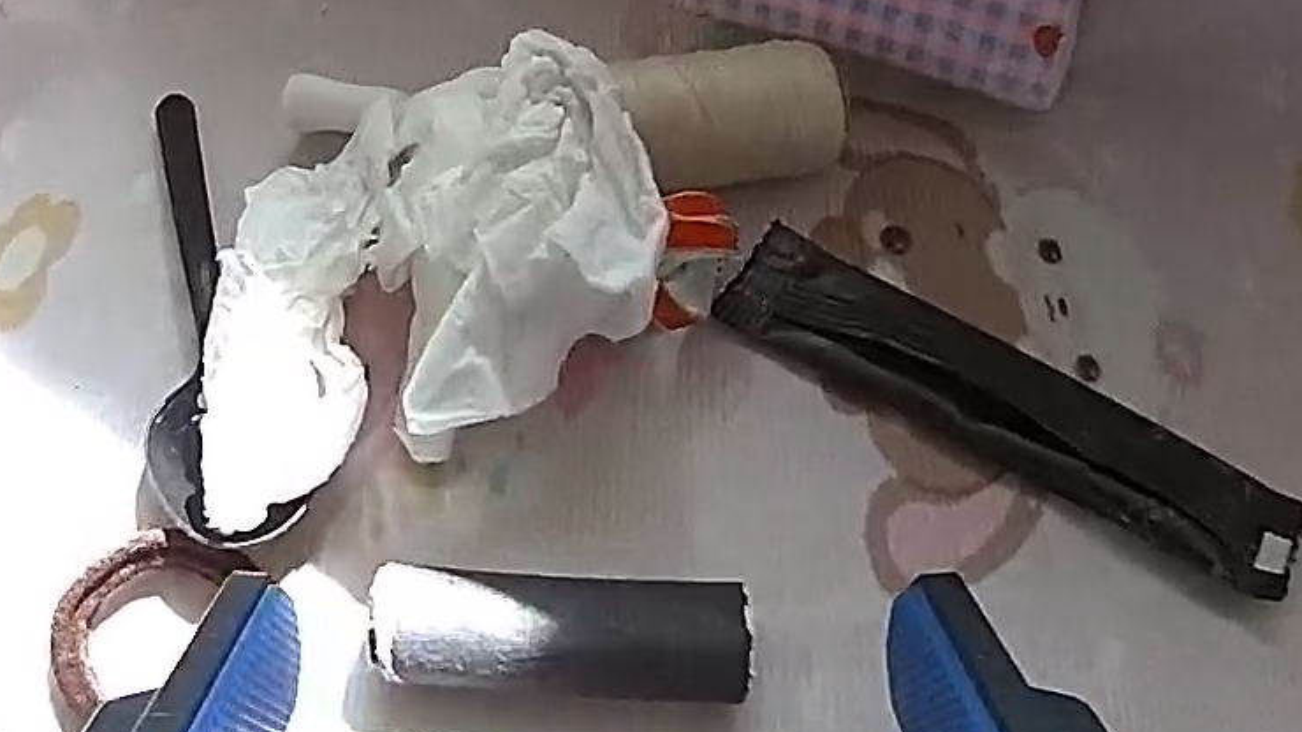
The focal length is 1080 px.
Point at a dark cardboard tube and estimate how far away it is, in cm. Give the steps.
Position in the image: (446, 629)
Opposite edges: (370, 623), (749, 645)
Span in the image = sqrt((749 - 370)**2 + (645 - 623)**2) = 380 px
Physical span ~ 5.0 cm
Depth = focal length * physical span / span in the image = 1080 * 5.0 / 380 = 14.2 cm
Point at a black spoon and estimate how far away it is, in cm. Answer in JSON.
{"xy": [173, 439], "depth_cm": 16.3}
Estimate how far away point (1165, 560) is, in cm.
14.3
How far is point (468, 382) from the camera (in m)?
0.15
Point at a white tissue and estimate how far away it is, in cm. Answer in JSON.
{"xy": [505, 183], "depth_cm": 14.8}
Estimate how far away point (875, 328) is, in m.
0.17
